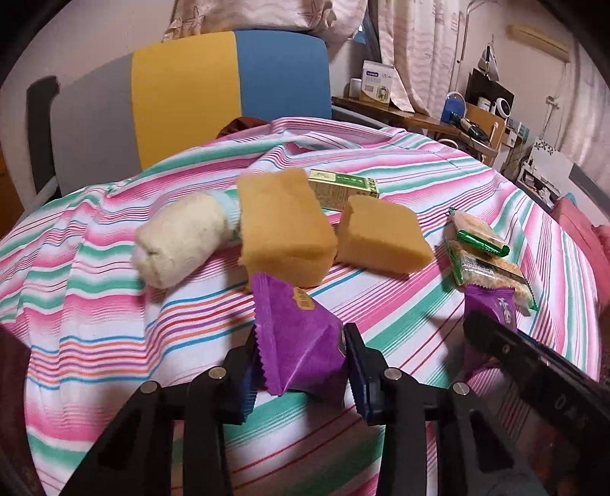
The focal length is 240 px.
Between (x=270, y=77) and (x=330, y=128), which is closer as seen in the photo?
(x=330, y=128)

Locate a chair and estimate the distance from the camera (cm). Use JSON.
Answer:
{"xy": [229, 88], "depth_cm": 59.5}

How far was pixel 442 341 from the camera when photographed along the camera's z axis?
5.22 inches

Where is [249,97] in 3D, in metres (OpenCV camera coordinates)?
(-0.185, -0.589, 0.644)

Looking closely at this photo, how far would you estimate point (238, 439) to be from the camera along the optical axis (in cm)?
8.6

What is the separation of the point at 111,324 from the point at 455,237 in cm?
30.0

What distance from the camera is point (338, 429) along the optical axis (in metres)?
0.094

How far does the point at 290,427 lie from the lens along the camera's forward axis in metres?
0.094

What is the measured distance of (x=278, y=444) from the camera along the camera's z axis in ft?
0.287

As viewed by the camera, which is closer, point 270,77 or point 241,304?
point 241,304

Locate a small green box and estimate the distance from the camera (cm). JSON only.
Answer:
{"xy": [343, 187], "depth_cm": 21.2}

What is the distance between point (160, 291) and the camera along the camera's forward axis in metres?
0.140

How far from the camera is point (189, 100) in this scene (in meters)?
0.561

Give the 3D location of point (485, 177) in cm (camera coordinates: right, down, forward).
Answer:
(44.7, -21.7, 41.2)

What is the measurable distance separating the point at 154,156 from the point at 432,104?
5.303 feet

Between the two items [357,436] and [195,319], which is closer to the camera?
[357,436]

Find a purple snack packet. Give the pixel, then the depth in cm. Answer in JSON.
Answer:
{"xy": [297, 336], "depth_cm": 9.0}

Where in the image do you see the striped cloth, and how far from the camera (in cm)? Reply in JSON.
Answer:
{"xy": [419, 172], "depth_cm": 34.4}

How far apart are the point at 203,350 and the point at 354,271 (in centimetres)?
11.8

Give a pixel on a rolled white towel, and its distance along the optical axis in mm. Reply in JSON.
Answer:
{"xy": [179, 244], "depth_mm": 118}

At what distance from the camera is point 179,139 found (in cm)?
62.1
